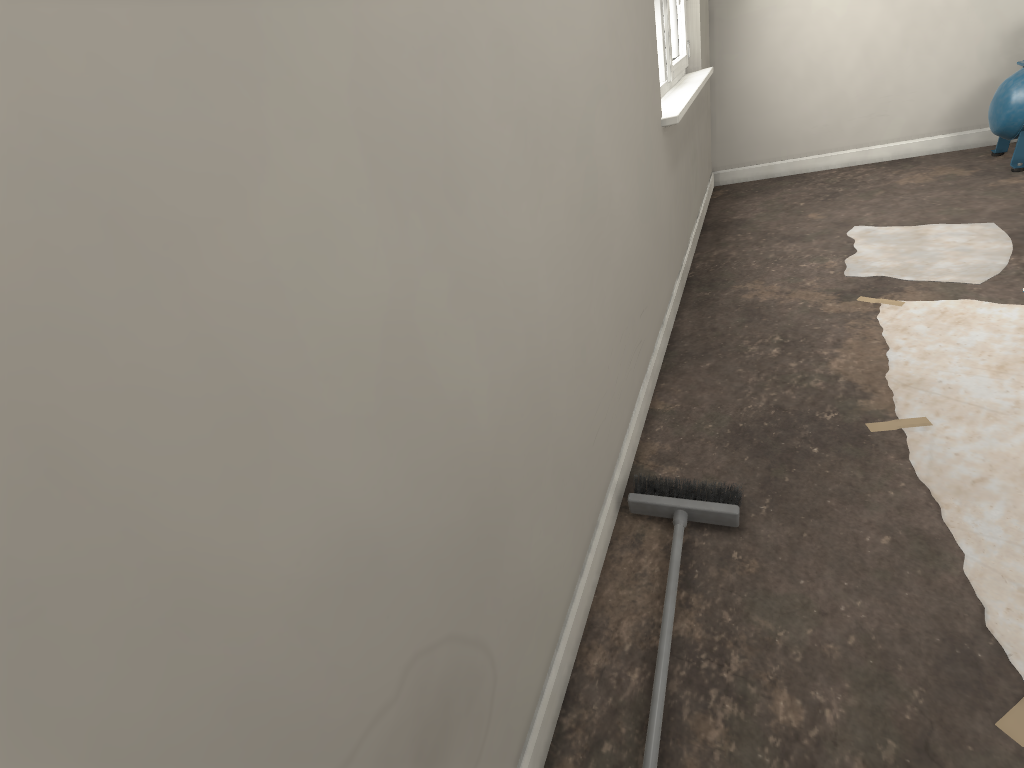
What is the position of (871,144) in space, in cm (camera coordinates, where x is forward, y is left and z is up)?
(292.1, -224.8, 149.7)

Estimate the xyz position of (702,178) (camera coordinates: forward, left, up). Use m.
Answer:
(2.877, -1.173, 1.265)

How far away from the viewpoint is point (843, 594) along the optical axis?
0.984 metres

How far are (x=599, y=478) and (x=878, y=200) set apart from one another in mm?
2499

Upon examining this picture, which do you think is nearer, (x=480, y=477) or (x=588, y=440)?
(x=480, y=477)

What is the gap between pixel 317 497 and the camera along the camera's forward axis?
41.5cm

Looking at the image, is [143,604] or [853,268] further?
[853,268]

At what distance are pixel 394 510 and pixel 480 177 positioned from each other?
44.4 cm

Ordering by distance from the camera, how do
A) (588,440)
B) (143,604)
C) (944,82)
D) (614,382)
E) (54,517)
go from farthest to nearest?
(944,82) > (614,382) > (588,440) > (143,604) > (54,517)

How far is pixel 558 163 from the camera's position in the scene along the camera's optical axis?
2.855 feet

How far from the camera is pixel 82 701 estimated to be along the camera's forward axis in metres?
0.273

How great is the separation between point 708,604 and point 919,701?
0.359 meters

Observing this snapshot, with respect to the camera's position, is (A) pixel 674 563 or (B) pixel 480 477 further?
(A) pixel 674 563

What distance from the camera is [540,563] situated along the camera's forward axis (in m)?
0.863

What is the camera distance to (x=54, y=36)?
0.252 m

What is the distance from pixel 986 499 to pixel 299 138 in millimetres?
1505

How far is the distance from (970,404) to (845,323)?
51.5 cm

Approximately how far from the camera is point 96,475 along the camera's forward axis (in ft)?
0.901

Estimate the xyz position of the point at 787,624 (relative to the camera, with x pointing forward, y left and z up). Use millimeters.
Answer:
(965, -569, -497)

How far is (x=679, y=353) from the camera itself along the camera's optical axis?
1.832 m

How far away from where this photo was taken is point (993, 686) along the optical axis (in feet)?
2.646

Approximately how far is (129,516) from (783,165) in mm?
3860

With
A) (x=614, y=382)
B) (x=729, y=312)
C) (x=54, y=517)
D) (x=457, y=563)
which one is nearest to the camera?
(x=54, y=517)
